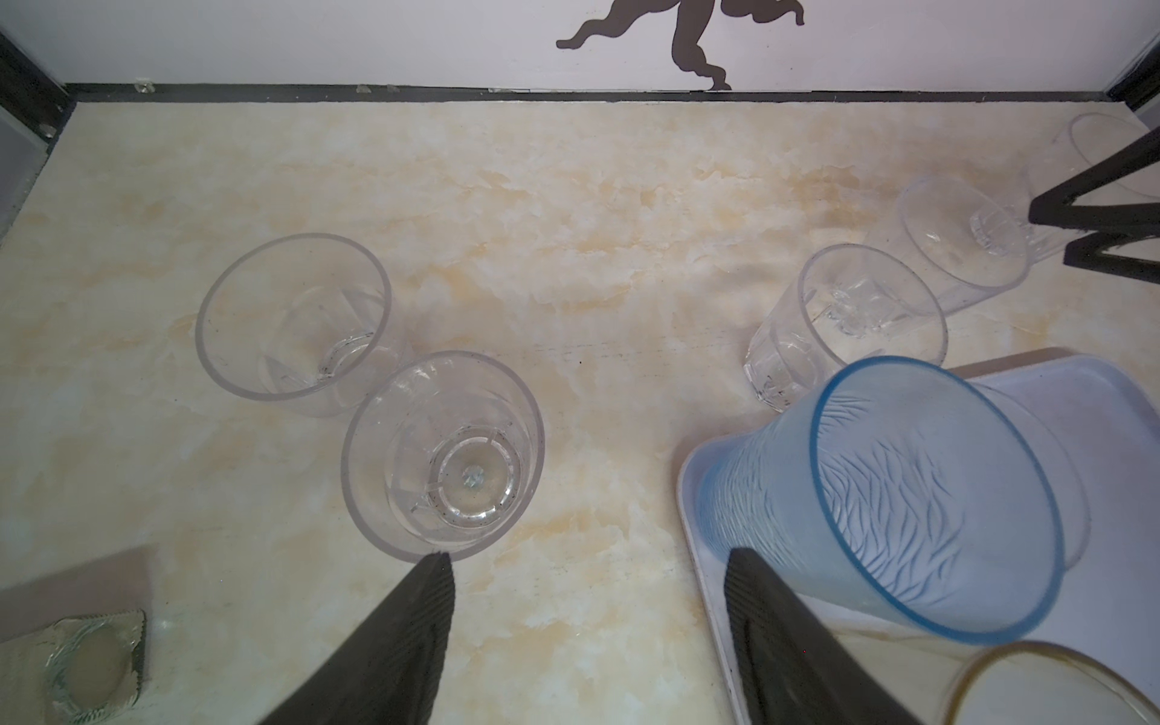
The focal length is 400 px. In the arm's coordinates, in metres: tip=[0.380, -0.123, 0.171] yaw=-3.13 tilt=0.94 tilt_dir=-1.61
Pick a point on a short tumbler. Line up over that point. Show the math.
Short tumbler: at (888, 492)
Going straight down, the gripper lands at: (563, 571)
Offset right in the image: about 0.148 m
Offset up in the image: about 0.030 m
Image right, in the arm's axes = (cos(yaw), sin(yaw)) = (cos(-3.13), sin(-3.13)) = (-1.000, -0.012)
Image up, in the arm's axes = (-sin(yaw), cos(yaw)) = (0.012, -1.000)
Move = offset right * image right + offset up * image up = 0.148 * (-1.000, -0.012) + 0.030 * (0.012, -1.000) = (-0.148, -0.032) m
New position = tip + move = (0.380, -0.123) + (-0.148, -0.032) = (0.232, -0.155) m
Distance to move = sqrt((-0.148)^2 + (-0.032)^2) = 0.151 m
Lined up before the move (within 0.02 m)? 0.151 >= 0.02, so no
